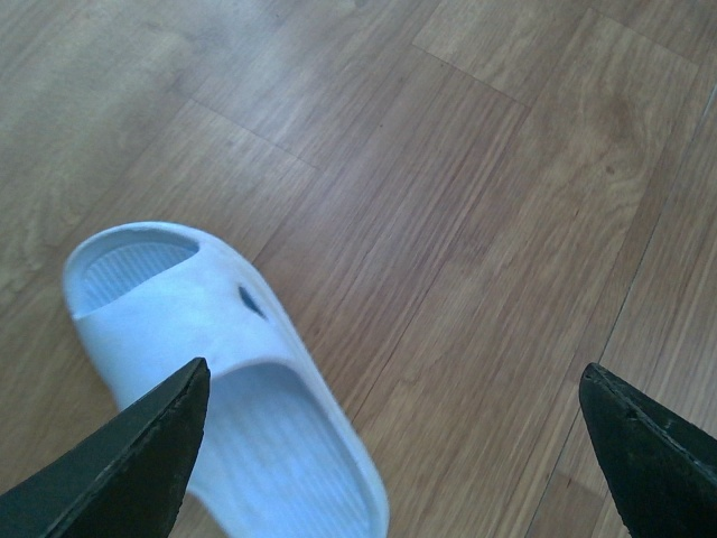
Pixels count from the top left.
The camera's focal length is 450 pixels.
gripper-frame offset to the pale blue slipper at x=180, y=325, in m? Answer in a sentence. It's 0.096 metres left, 0.063 metres down and 0.102 metres forward in the gripper's frame.
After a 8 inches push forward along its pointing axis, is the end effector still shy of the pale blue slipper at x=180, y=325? no
